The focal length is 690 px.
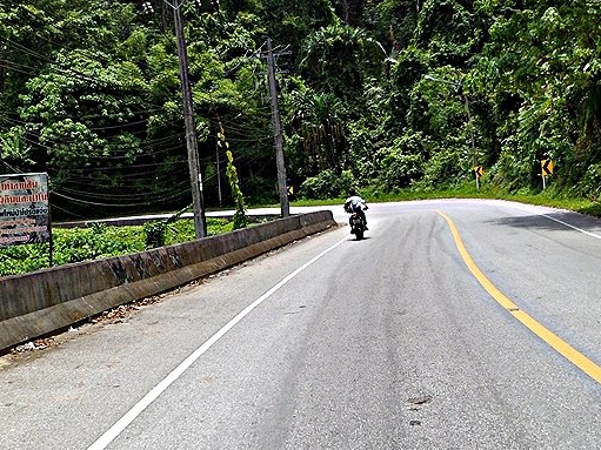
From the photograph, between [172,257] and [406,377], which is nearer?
[406,377]

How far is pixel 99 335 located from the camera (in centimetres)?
1007

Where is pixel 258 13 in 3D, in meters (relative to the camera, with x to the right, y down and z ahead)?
(-4.36, -22.05, 70.98)

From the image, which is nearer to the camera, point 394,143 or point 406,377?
point 406,377

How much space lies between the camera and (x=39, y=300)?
33.8ft

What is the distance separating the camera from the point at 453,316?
8496mm

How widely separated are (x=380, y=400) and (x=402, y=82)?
62059 mm

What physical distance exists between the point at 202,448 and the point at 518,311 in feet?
15.9

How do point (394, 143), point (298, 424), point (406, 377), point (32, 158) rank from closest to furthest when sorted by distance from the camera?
point (298, 424), point (406, 377), point (32, 158), point (394, 143)

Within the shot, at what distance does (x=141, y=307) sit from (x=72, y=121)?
45375mm

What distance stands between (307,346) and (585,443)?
3947 millimetres

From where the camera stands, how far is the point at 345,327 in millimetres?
8557

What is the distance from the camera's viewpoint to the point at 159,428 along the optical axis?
5.37 m

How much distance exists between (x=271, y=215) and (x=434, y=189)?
1613 centimetres

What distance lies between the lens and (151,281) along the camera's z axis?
14.0m

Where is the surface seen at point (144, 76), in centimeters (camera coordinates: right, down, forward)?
(-1359, -1302, 6085)

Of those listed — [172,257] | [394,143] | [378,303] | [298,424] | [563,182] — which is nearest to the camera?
[298,424]

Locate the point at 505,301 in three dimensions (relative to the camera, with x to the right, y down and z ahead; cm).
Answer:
(276, 103, 918)

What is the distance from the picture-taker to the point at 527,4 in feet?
78.4

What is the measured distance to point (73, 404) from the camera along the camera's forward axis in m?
6.36

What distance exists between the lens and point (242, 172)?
70.4 m

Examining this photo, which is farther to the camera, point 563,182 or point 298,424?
point 563,182

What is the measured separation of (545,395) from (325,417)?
5.35 ft
